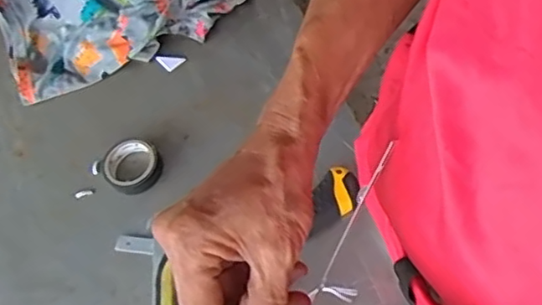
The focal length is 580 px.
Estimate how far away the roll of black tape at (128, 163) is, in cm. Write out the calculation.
Opposite edges: (100, 166), (163, 166)
Actual span ≈ 6.2 cm
Span in the image = 163 - 100 = 63 px
Distance = focal length · actual span / span in the image = 580 · 6.2 / 63 = 57.1 cm
